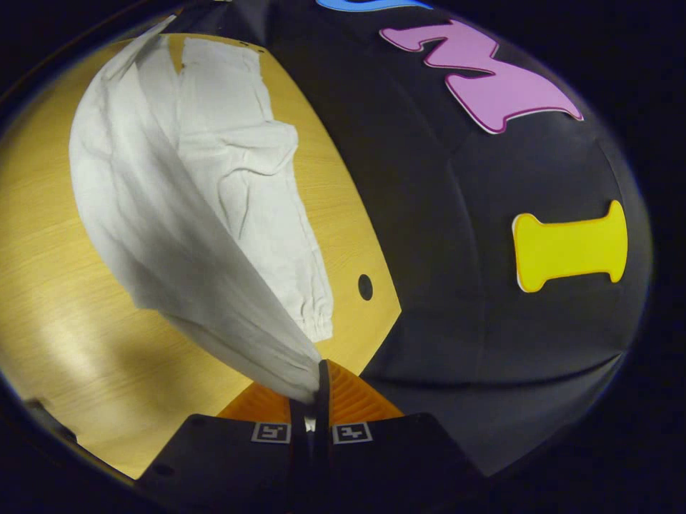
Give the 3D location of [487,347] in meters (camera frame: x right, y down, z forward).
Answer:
(0.332, 0.218, 0.398)

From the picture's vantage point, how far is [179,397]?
12.8 cm

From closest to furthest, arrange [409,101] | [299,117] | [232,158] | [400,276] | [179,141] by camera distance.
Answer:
[179,141]
[232,158]
[409,101]
[299,117]
[400,276]

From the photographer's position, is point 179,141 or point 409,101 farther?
point 409,101

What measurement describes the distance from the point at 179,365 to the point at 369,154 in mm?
520

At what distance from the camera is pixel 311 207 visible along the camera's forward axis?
38.3cm

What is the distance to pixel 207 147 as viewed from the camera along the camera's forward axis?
220 millimetres

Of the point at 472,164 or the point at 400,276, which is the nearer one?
the point at 472,164

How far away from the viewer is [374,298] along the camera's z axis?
0.49 metres

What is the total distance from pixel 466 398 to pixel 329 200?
55.1 centimetres

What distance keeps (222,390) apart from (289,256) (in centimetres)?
20.4

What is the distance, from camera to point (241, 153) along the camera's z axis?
0.27 m

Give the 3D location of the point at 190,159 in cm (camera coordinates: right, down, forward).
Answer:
(-17.1, -13.2, 19.9)

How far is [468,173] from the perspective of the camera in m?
0.33

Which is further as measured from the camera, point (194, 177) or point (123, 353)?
point (194, 177)

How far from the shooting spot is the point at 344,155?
19.80 inches

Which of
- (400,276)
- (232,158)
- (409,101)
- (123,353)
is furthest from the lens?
(400,276)

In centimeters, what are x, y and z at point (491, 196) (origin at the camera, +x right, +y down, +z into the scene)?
(25.8, -11.5, 31.8)

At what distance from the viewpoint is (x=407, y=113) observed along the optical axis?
0.34 metres

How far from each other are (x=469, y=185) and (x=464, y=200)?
0.111 feet

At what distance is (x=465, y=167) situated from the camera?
12.92 inches

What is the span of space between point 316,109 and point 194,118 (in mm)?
378

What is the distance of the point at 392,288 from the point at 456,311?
19.1 centimetres
